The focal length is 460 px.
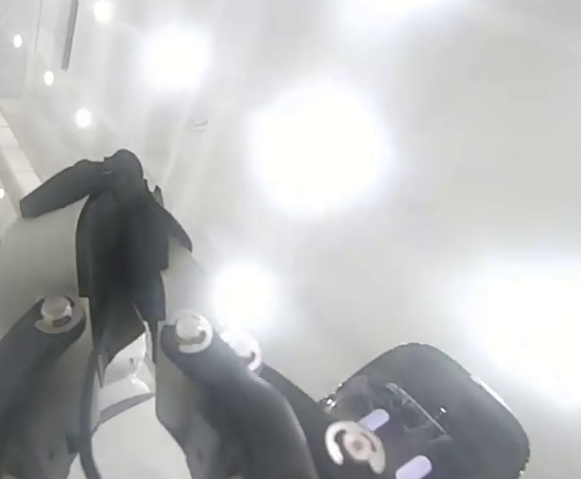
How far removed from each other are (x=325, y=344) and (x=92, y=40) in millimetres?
5477

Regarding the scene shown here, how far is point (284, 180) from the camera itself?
18.716 ft

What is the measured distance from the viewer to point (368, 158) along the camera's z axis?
538.0cm

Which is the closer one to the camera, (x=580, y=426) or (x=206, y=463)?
(x=206, y=463)

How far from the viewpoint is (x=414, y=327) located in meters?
5.401

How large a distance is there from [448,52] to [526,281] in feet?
7.328

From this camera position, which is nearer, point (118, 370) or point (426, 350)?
point (118, 370)

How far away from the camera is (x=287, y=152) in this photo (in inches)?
223.18

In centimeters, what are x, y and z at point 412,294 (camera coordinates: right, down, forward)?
(108.5, 52.9, 537.2)

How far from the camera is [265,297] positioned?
19.449 ft

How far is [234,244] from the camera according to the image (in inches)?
237.61

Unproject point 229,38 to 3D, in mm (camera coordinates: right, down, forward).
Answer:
(-806, -2568, 5792)

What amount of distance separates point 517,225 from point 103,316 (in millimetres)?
5274

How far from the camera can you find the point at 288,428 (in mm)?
80

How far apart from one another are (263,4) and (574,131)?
3296 mm

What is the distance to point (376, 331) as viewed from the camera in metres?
5.539

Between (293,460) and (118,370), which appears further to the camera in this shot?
(118,370)
